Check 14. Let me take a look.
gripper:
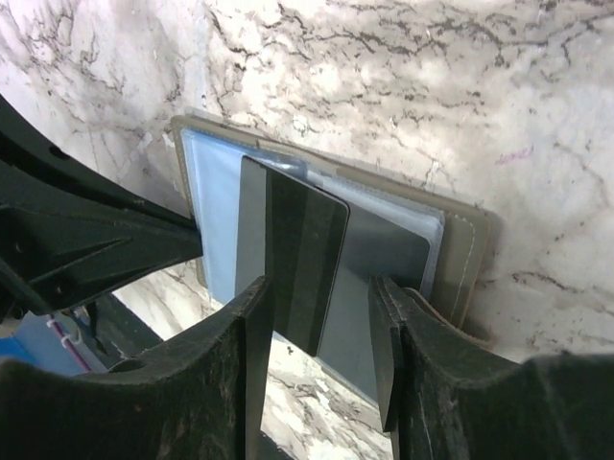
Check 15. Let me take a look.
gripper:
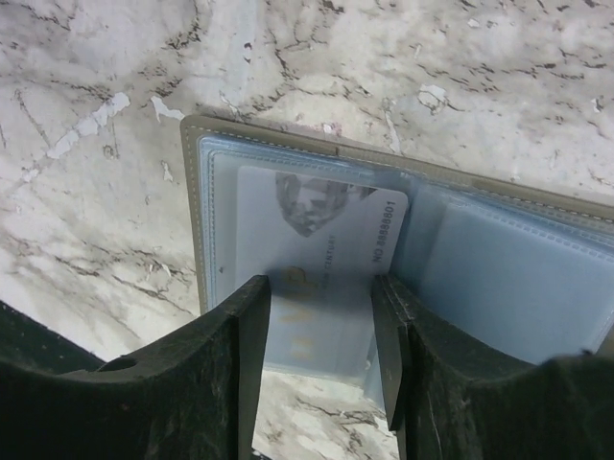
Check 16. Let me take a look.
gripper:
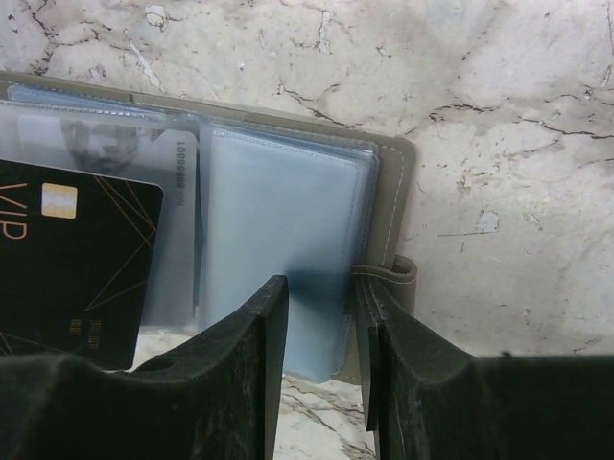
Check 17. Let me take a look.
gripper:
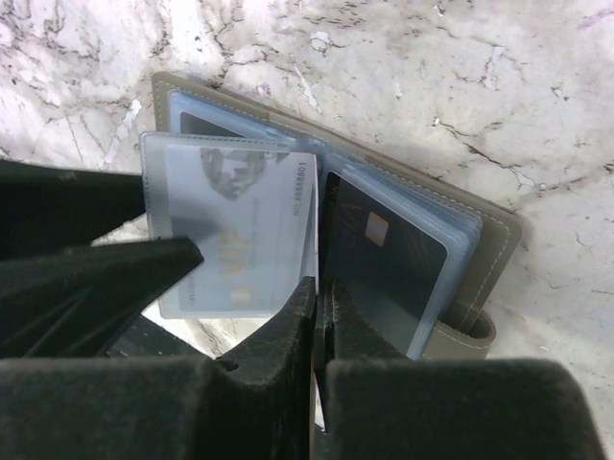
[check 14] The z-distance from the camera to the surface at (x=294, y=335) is 20.3 centimeters.
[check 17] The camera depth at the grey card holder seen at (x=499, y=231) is 13.0 centimeters.
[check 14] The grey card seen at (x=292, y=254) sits 18.3 centimeters from the camera.
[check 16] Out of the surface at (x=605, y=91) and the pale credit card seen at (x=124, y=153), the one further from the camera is the pale credit card seen at (x=124, y=153).
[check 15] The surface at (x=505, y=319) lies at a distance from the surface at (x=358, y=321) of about 5.4 centimeters.
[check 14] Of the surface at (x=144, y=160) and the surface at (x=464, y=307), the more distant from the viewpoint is the surface at (x=144, y=160).
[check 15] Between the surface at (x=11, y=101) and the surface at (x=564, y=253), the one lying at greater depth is the surface at (x=11, y=101).
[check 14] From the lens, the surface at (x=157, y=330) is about 34.1 centimeters away.
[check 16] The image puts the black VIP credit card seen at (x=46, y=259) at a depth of 13.8 centimeters.
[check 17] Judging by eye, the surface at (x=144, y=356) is 36.8 centimeters from the camera.
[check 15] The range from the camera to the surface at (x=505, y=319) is 12.2 centimeters.
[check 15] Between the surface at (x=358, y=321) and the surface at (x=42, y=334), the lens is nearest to the surface at (x=358, y=321).
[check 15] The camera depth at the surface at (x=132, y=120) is 16.9 centimeters.
